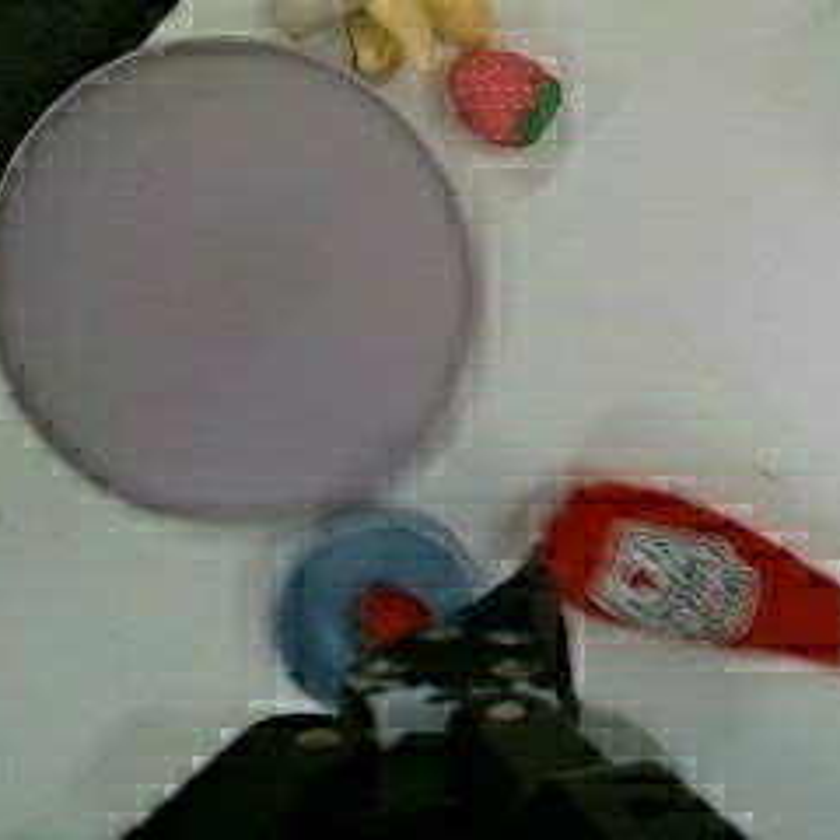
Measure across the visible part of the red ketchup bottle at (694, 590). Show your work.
Physical size ≈ 7.1 cm
Edges: (678, 640), (720, 513)
Size in the image = √((720 - 678)² + (640 - 513)²) = 134 px
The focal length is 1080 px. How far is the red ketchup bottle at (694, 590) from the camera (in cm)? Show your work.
Depth = focal length · physical size / size in the image = 1080 · 7.1 / 134 = 57.2 cm
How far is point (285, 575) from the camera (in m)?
0.578
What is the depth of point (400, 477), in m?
0.582
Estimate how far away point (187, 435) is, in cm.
54.0
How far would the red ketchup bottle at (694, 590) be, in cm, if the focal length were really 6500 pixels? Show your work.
Depth = focal length · physical size / size in the image = 6500 · 7.1 / 134 = 344.4 cm
